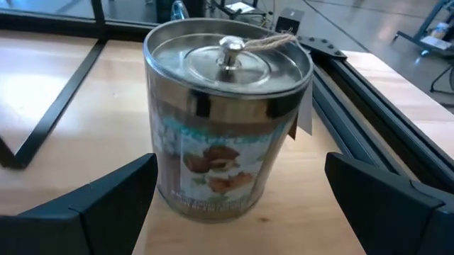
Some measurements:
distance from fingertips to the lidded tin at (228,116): 3 centimetres
